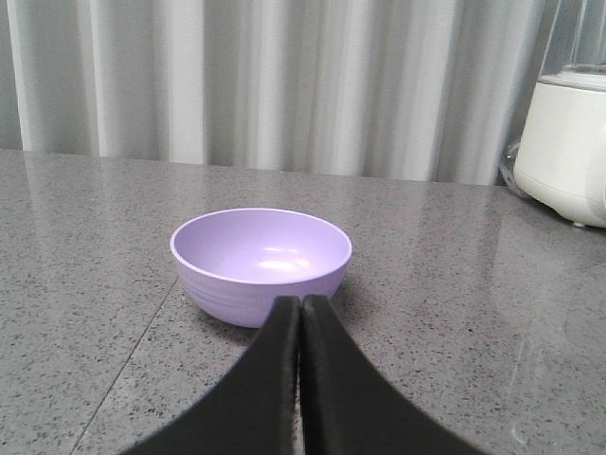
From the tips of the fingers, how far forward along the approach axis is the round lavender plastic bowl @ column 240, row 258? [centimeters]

~26.0 centimeters

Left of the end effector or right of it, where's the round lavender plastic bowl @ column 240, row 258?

left

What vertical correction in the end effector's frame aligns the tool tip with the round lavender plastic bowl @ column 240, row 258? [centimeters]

down: 11.0 centimeters

